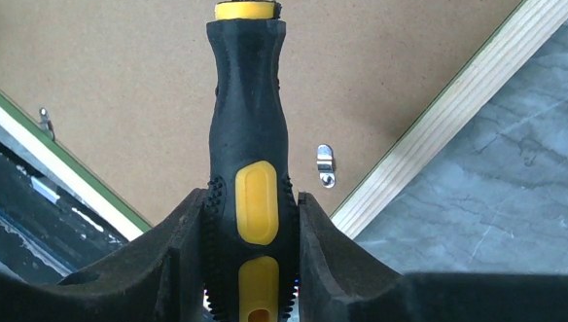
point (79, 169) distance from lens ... 281mm
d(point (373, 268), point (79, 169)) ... 254mm
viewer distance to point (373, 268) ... 81mm
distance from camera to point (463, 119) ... 179mm
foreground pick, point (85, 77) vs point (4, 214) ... Point (85, 77)
